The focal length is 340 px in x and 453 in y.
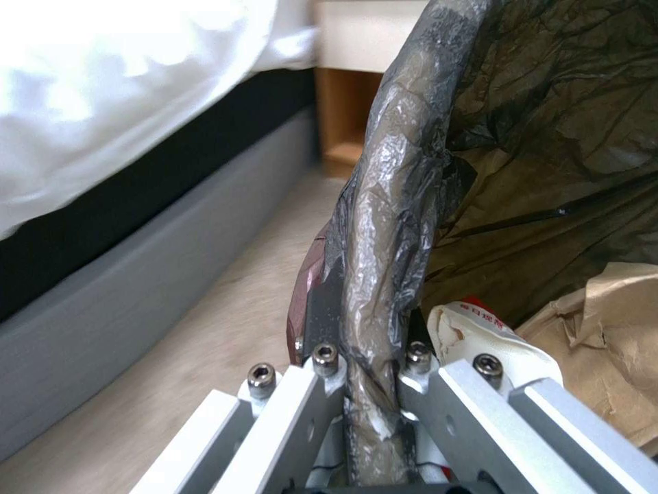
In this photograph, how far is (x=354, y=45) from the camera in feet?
2.752

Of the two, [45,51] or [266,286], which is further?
[266,286]

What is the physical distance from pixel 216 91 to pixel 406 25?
0.411 meters

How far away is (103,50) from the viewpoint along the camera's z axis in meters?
0.499

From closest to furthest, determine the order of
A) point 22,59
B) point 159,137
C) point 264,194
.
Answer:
point 22,59, point 159,137, point 264,194

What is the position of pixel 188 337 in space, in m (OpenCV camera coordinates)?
(-0.276, 0.130, 0.661)

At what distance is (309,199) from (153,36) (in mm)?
485

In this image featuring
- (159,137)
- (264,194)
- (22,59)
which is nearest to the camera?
(22,59)

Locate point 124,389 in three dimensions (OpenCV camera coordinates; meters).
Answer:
(-0.364, 0.187, 0.593)

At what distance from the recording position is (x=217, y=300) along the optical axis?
71.8cm

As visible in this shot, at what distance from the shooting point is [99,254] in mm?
573

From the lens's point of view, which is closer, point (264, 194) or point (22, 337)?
point (22, 337)

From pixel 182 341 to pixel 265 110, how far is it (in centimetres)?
46.6

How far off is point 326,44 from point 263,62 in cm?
21.5

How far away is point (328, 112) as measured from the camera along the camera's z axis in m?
0.999

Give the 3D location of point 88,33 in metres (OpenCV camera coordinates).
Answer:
(-0.351, -0.236, 0.487)

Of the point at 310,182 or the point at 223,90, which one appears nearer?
the point at 223,90

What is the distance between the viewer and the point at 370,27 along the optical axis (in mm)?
780

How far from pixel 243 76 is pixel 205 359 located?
43.1cm

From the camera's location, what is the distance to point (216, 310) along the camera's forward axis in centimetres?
70.2

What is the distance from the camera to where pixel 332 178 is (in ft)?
3.314

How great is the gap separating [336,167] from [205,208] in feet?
1.453

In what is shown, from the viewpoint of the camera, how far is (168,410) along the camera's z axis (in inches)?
22.30
